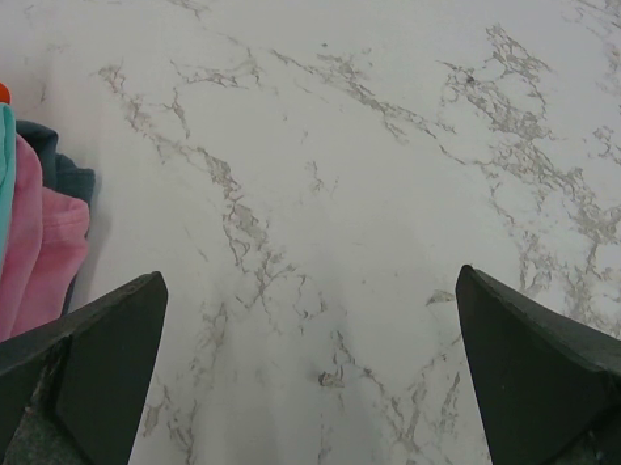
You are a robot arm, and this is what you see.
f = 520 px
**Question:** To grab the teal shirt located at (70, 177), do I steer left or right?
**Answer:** left

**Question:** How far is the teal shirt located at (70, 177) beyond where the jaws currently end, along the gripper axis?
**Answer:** 3.4 inches

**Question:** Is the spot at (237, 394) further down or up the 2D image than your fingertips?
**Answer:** down

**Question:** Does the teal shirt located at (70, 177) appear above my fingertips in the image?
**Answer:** yes

